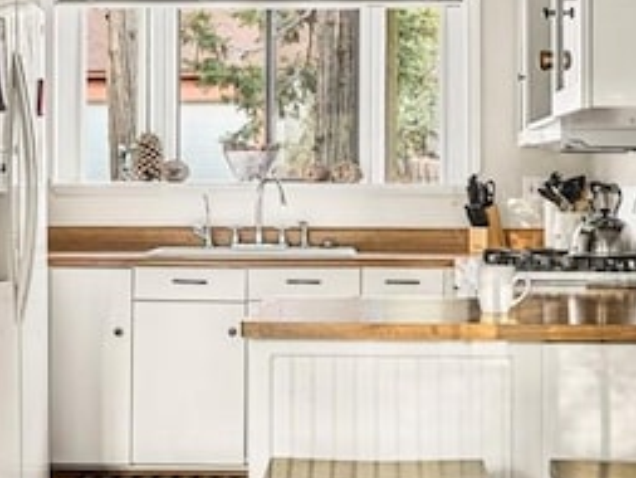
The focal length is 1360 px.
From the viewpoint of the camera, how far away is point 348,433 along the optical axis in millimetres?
2737

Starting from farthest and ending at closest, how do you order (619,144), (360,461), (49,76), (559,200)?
(49,76)
(559,200)
(619,144)
(360,461)

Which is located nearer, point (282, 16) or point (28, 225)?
point (28, 225)

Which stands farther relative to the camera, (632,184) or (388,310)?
(632,184)

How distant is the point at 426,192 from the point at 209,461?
146cm

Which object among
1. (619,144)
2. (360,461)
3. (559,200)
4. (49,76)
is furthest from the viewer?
(49,76)

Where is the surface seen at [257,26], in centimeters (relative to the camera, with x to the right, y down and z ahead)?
(-27, -94, 599)

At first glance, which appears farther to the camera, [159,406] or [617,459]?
[159,406]

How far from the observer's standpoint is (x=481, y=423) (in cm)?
274

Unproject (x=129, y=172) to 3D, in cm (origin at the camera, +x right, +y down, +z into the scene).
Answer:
(-82, -29, 592)

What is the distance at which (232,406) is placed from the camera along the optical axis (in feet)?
17.1

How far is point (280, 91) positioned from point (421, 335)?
343 cm

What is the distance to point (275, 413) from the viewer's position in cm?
274

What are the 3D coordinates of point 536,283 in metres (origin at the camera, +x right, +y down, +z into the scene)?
(0.59, 0.12, 3.69)

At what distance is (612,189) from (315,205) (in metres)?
1.64

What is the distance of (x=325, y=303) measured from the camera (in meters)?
3.09

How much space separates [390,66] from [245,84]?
0.65 metres

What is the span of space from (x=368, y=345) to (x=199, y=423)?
2.63m

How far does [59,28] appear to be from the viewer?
579 cm

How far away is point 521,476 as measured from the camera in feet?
9.03

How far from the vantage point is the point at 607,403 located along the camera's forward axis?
274cm

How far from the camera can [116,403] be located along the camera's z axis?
527 cm

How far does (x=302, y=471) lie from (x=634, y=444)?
0.68m
